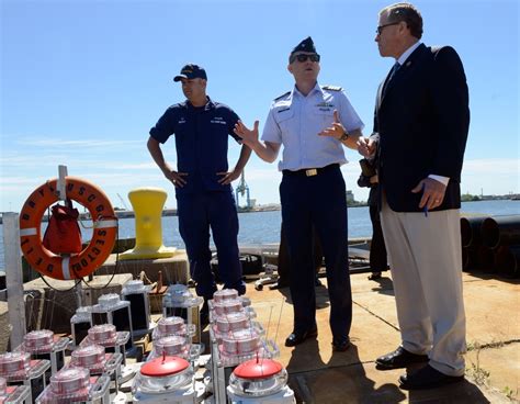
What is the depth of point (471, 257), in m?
5.17
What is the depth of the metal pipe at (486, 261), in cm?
500.4
